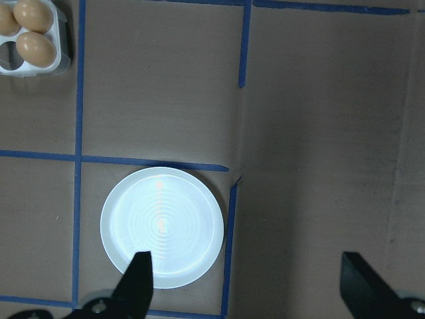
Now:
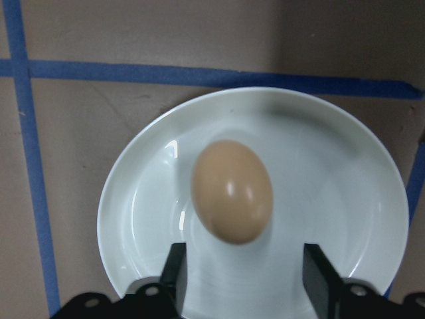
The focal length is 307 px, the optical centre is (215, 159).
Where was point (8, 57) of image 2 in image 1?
[74, 154]
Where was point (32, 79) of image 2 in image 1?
[81, 162]
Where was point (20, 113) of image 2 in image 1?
[75, 174]
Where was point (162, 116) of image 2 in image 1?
[128, 176]
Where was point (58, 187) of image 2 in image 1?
[85, 205]
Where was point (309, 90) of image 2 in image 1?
[185, 168]
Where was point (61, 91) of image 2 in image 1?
[92, 166]
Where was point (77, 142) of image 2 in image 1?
[96, 186]
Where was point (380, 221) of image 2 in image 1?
[215, 221]
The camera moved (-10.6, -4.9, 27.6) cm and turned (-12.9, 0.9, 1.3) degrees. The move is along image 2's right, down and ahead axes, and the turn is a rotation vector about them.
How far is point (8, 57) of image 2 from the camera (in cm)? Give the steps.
Match in image 1: (74, 154)
Lens distortion: small
Without the rotation = (74, 154) rotated by (12.9, -0.9, -1.3) degrees = (63, 87)
Shift in x = 63 − 8 = 55 px
Pixels from centre = 63 − 215 = -152 px
Depth = (focal length × move right − pixels from centre × move ahead) ÷ shift = (307 × (-10.6) − (-152) × 27.6) ÷ 55 = (-3254.2 − (-4195.2)) ÷ 55 = 941 ÷ 55 = 17.1 cm
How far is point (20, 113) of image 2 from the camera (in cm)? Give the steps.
Match in image 1: (75, 174)
Lens distortion: small
Without the rotation = (75, 174) rotated by (12.9, -0.9, -1.3) degrees = (67, 107)
Shift in x = 67 − 20 = 47 px
Pixels from centre = 67 − 215 = -148 px
Depth = (focal length × move right − pixels from centre × move ahead) ÷ shift = (307 × (-10.6) − (-148) × 27.6) ÷ 47 = (-3254.2 − (-4084.8)) ÷ 47 = 830.6 ÷ 47 = 17.7 cm
